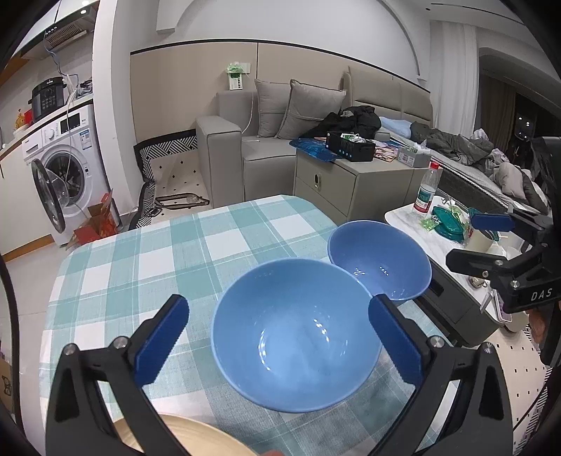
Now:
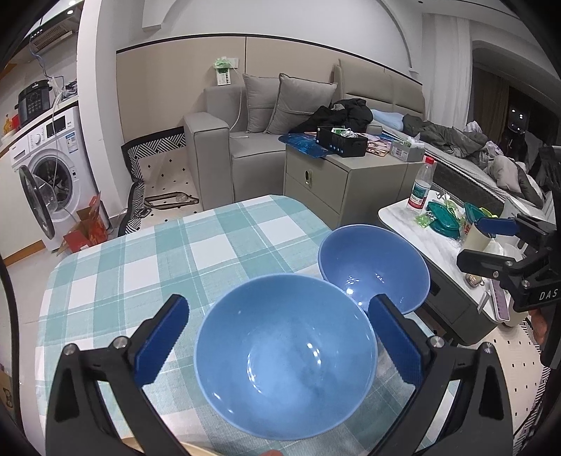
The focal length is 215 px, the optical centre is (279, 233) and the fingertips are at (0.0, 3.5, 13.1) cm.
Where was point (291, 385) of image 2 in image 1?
[301, 365]
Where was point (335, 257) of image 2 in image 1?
[343, 251]
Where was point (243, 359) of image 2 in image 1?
[255, 339]
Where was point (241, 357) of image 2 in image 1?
[253, 337]
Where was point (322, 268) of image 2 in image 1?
[331, 258]
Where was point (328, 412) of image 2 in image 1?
[336, 389]
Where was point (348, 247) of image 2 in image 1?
[355, 242]
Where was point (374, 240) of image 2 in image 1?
[378, 235]
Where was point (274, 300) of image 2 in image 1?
[286, 283]
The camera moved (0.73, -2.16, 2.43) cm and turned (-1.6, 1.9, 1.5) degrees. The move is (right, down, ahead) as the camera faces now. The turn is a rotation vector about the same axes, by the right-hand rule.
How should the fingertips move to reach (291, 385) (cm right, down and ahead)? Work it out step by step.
Same point in image 1: (301, 365)
Lens distortion: too large to triangulate
Depth by eye ~ 19.6 cm
Right of the camera ~ 1.4 cm
Down from the camera ~ 16.9 cm
From the fingertips = (right, down, depth) - fingertips = (1.4, 16.9, 19.6) - (0.0, 3.5, 13.1) = (1.4, 13.4, 6.5) cm
Is that point where the fingertips would close? no
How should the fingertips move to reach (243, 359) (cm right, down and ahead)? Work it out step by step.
Same point in image 1: (255, 339)
Lens distortion: too large to triangulate
Depth by eye ~ 20.8 cm
Right of the camera ~ -4.0 cm
Down from the camera ~ 14.1 cm
From the fingertips = (right, down, depth) - fingertips = (-4.0, 14.1, 20.8) - (0.0, 3.5, 13.1) = (-4.0, 10.6, 7.7) cm
Is that point where the fingertips would close? no
